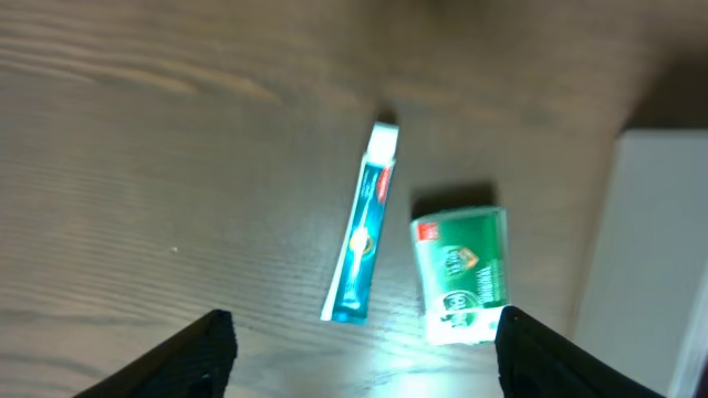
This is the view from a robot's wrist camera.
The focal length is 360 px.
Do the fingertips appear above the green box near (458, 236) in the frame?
no

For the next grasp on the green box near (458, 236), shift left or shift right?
right

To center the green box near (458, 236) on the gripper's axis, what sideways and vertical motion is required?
right 6.2cm, down 4.4cm

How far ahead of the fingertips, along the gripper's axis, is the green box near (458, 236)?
~11.6cm

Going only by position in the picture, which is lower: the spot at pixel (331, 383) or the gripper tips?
the spot at pixel (331, 383)

